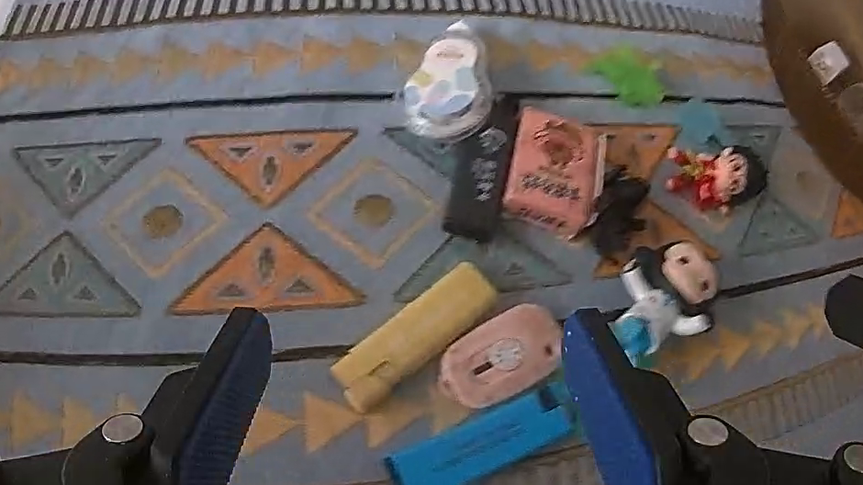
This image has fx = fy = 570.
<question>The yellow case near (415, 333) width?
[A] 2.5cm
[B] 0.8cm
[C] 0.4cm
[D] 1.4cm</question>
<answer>[A]</answer>
